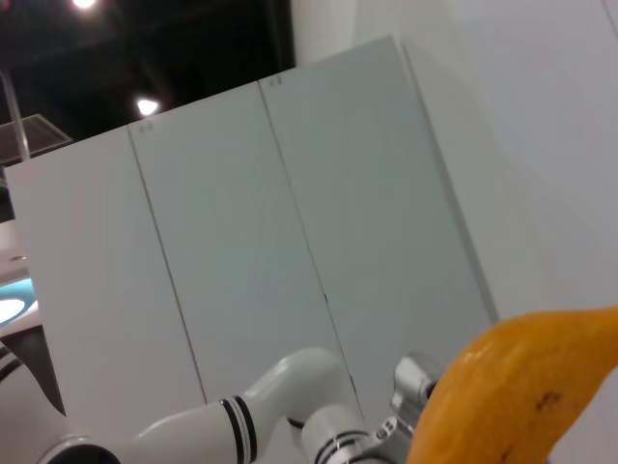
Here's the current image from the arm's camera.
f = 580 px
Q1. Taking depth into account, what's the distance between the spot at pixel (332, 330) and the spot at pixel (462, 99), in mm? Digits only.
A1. 639

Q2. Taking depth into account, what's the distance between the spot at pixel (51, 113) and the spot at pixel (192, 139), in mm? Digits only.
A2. 3550

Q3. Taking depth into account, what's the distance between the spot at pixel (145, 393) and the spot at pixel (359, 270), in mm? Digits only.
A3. 640

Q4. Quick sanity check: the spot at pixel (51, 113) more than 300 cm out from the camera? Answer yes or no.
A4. Yes

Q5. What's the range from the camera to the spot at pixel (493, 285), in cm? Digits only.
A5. 133.7

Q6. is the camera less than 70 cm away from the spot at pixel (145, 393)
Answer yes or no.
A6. No

